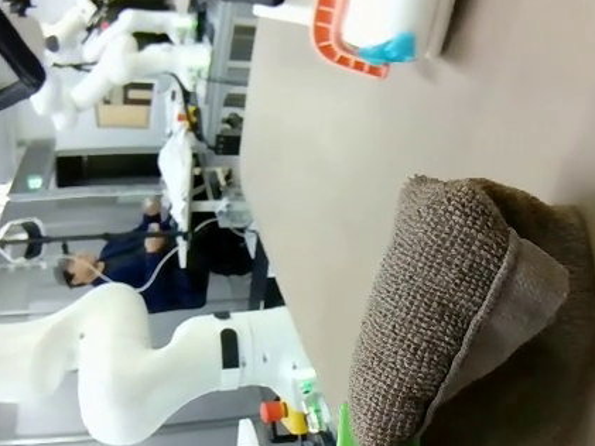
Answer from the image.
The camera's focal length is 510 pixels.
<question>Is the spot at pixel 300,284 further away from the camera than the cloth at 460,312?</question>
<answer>yes</answer>
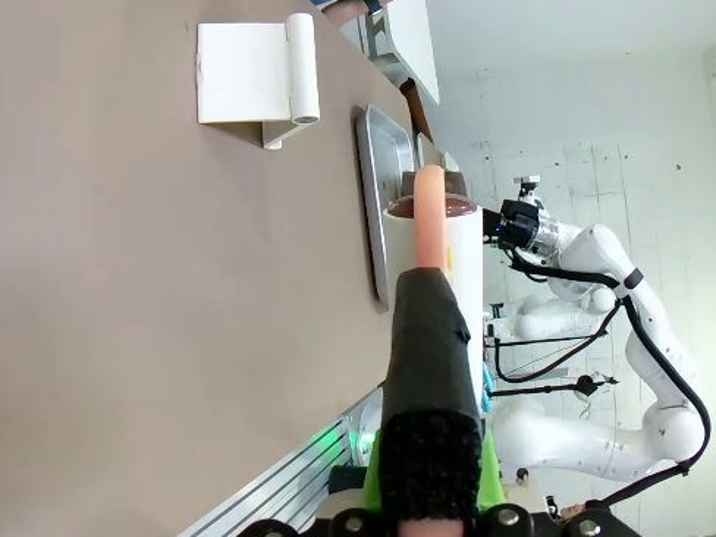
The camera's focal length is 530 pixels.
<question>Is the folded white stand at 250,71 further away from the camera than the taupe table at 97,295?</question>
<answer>yes</answer>
